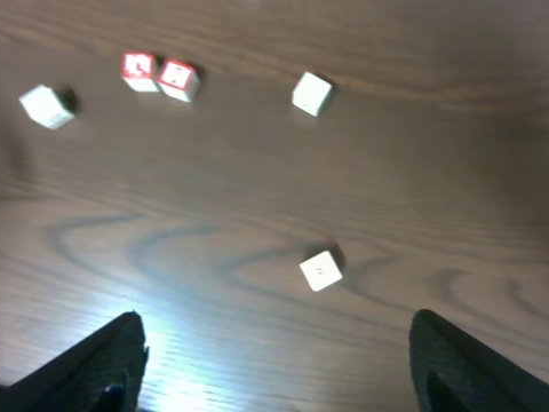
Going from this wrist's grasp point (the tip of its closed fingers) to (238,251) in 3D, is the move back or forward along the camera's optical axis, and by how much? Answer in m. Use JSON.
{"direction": "forward", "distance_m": 0.309}

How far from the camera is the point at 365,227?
405 millimetres

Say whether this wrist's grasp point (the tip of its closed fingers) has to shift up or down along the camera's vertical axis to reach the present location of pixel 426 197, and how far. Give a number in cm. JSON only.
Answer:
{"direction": "up", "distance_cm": 4.4}

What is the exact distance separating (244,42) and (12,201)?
0.32 meters

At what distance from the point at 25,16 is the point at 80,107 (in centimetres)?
14.2

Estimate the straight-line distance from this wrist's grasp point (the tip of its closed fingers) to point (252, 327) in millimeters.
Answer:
312

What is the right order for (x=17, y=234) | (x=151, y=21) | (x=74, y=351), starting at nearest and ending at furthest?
(x=74, y=351)
(x=17, y=234)
(x=151, y=21)

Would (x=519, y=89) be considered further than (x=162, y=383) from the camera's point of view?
Yes

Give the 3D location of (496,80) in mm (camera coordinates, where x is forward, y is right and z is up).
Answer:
(427, 258, 145)

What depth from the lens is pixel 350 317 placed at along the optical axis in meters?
0.39

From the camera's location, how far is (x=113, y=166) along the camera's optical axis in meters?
0.42

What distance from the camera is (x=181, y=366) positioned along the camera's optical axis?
15.25 inches

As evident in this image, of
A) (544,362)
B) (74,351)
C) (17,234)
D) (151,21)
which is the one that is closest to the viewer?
(74,351)

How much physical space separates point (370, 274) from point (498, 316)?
0.14m

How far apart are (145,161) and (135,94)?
0.08 m

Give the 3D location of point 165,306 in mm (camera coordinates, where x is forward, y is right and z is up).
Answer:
(396, -117, -107)

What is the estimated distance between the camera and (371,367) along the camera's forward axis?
384 mm

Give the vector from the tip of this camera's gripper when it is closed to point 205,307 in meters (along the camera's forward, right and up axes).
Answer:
(0.301, -0.073, -0.073)

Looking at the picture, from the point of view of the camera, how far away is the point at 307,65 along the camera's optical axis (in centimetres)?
43.3

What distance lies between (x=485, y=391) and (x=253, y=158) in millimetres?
371

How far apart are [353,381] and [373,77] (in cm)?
33.6

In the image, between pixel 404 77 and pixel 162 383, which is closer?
pixel 162 383

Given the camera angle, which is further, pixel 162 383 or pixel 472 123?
pixel 472 123

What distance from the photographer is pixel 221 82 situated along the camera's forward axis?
0.43m

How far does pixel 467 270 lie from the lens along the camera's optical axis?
1.300ft

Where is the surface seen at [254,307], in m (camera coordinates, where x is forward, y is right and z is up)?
(0.395, -0.021, -0.107)

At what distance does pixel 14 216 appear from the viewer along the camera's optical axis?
1.354 ft
